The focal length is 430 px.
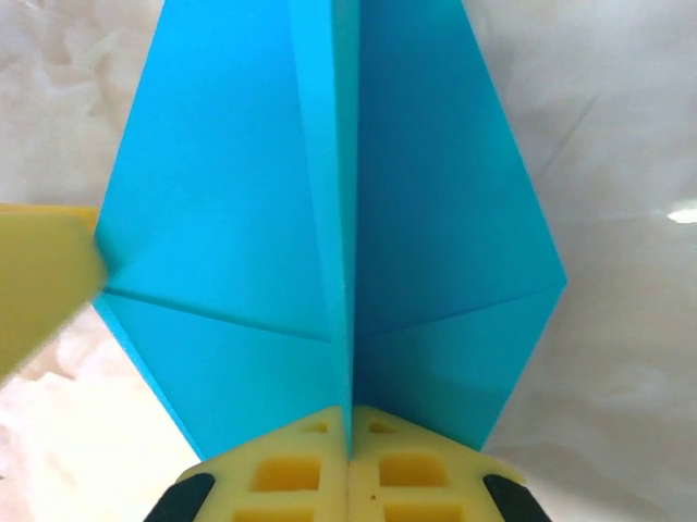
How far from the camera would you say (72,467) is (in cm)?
16.6

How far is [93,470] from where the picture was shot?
0.524ft

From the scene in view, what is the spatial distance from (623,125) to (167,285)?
0.100 meters

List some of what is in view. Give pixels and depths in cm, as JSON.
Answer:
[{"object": "half-folded paper", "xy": [252, 218], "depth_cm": 9.3}]

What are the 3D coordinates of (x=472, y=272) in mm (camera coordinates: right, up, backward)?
(24, -1, -83)

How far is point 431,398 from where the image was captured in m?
0.091

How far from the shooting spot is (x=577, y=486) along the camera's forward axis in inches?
3.37

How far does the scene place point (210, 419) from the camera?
11.1cm

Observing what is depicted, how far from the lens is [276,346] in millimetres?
100

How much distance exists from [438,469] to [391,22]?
77 mm

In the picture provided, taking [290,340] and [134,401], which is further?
[134,401]

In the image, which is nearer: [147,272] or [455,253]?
[455,253]

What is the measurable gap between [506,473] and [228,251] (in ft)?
0.228

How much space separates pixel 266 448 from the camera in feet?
0.235

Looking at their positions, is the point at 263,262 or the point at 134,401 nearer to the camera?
the point at 263,262

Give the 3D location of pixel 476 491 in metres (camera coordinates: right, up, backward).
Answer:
(0.018, -0.031, -0.059)

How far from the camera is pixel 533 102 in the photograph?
0.078 metres

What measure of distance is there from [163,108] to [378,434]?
0.080 meters
